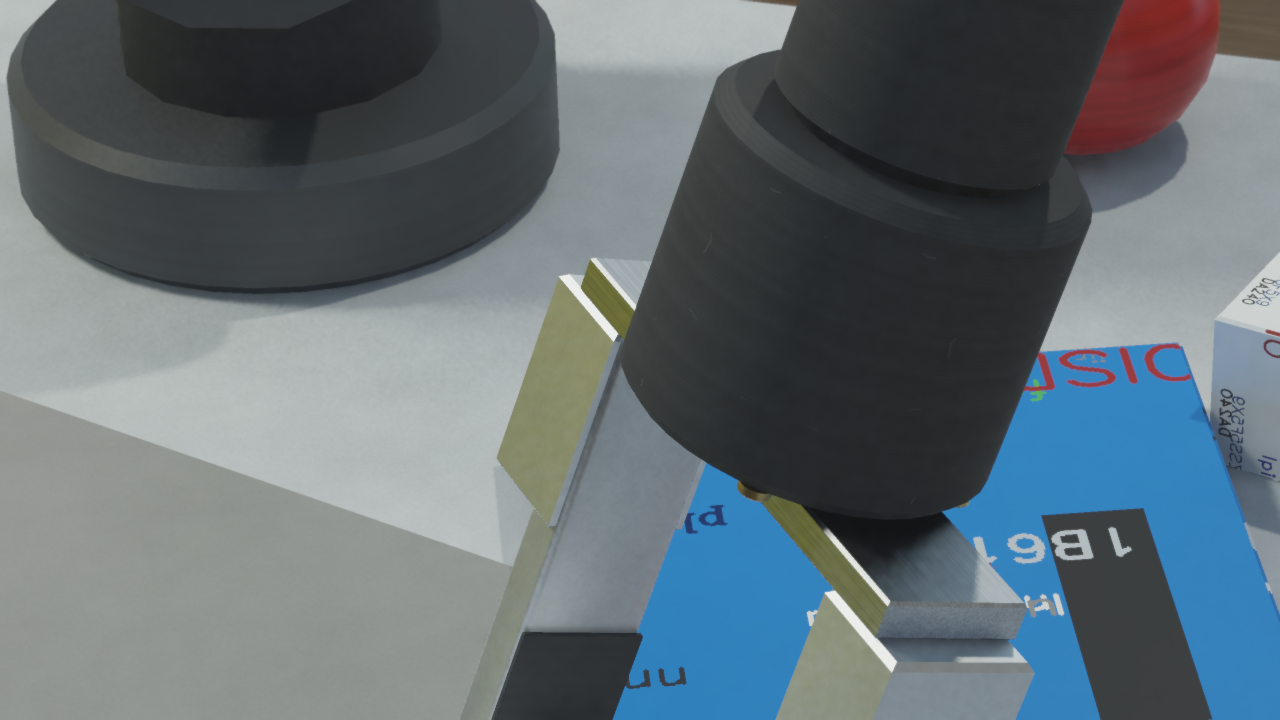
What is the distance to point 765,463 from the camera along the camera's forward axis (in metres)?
0.593

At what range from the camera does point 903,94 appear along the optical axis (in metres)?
0.576

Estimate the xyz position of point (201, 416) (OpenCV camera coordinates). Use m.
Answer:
(-0.102, 0.013, 1.014)

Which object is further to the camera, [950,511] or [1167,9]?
[1167,9]

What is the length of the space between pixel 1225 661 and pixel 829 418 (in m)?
0.320

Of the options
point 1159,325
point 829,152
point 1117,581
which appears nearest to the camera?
point 829,152

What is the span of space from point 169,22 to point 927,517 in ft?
1.603

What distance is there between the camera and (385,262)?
105.8 cm

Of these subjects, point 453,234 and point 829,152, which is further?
point 453,234

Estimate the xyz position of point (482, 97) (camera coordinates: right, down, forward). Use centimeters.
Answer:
(-3.9, -6.4, 106.9)

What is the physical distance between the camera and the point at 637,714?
0.880 meters

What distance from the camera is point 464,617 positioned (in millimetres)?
937

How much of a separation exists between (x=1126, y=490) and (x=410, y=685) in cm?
16.1

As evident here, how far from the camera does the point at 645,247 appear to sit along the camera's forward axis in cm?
107.4

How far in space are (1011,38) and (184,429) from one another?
1.531ft

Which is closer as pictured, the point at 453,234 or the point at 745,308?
the point at 745,308

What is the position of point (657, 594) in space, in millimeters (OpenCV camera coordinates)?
(4, 49, 916)

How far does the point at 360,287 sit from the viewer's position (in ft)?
3.483

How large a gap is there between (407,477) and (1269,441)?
19.4 cm

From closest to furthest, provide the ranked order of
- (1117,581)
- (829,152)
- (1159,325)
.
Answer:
(829,152), (1117,581), (1159,325)

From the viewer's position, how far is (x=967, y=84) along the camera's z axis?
575 mm

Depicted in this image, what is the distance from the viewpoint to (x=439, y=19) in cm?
109.1

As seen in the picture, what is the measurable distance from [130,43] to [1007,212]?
20.59 inches
